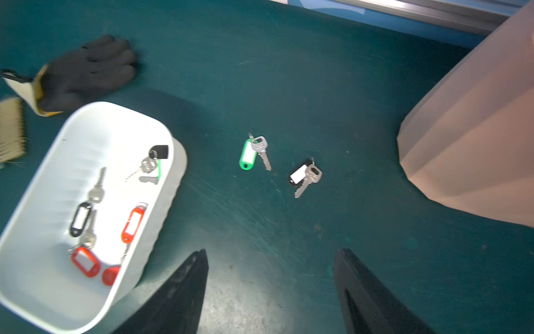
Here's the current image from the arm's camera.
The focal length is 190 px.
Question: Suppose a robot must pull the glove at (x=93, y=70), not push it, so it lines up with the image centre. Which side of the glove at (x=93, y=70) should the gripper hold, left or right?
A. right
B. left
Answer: A.

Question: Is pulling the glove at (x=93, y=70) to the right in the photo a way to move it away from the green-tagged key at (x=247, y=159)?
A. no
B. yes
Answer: A.

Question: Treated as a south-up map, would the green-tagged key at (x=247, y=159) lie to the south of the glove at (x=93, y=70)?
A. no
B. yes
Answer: A.

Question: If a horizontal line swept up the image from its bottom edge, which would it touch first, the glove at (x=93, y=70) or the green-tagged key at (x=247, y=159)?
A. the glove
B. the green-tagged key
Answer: B.

